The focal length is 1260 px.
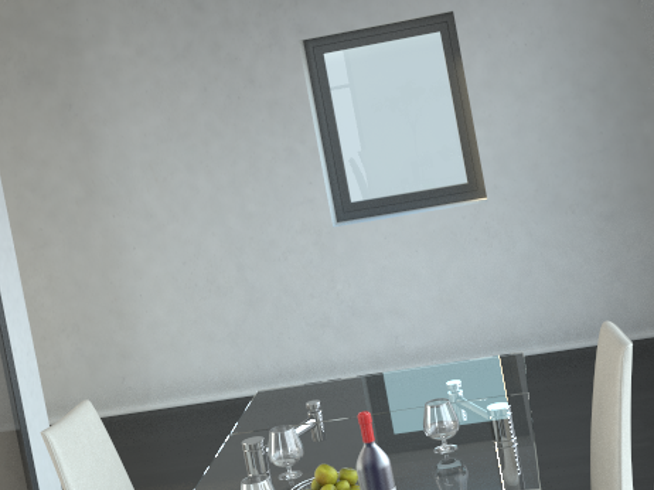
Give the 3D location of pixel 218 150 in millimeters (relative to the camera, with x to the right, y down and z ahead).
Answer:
(-635, -552, 7319)

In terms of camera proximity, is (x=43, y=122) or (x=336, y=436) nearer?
(x=336, y=436)

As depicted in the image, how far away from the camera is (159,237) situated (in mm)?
7446

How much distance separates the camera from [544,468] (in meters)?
5.40

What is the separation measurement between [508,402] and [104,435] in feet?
3.96

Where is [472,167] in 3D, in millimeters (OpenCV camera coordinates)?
(846, -453, 7352)

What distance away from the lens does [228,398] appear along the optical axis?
24.7 feet

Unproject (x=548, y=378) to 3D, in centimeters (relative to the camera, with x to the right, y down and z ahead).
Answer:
(116, 69, 671)

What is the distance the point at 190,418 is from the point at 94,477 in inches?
143

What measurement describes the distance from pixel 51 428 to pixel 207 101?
12.9ft

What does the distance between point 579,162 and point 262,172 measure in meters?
1.81

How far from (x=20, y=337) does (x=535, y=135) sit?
3.09 metres

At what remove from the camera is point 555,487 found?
16.9 feet

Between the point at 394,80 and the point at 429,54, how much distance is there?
0.25m

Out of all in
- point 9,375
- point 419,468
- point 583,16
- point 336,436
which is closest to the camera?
point 419,468

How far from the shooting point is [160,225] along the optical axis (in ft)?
24.4

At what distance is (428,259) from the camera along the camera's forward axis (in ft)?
23.9

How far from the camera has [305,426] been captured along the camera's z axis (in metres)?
3.94

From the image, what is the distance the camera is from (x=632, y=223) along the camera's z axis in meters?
7.09

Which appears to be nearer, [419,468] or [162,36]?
[419,468]

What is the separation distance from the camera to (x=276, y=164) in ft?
23.9

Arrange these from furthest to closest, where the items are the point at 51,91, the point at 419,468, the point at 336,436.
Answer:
the point at 51,91 > the point at 336,436 > the point at 419,468

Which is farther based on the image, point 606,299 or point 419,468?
point 606,299
